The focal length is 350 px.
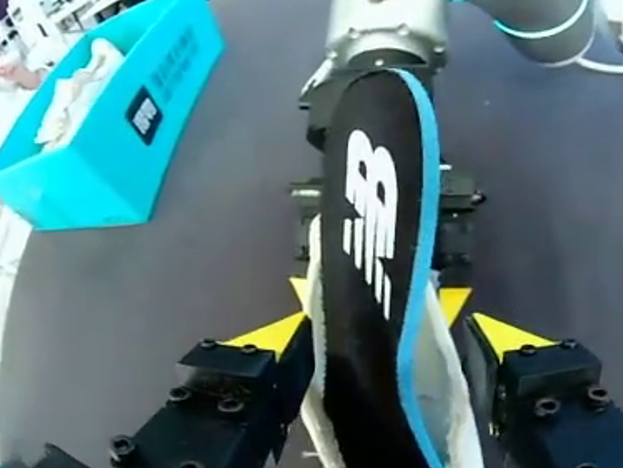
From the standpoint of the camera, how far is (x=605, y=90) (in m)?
0.290

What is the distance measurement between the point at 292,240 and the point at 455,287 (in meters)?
0.157

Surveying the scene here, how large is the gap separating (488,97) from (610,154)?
15.3 centimetres

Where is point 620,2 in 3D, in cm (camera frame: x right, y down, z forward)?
(152.9, -116.5, 97.1)

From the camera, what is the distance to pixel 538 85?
0.323 m

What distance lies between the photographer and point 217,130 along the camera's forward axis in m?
0.433

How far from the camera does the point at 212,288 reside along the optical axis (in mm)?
320

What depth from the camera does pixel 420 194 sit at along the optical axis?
0.096m

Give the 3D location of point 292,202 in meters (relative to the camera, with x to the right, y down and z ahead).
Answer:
(-0.019, -0.030, 0.341)

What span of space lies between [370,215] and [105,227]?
0.412 meters

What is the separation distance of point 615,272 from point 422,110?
25.1cm

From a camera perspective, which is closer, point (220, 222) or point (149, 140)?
point (220, 222)

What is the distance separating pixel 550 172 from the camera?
27.1 cm

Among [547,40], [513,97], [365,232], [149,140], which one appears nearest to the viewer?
[365,232]

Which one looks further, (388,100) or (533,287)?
(533,287)

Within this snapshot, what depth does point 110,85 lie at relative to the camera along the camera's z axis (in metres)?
0.315

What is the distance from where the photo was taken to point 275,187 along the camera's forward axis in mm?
356
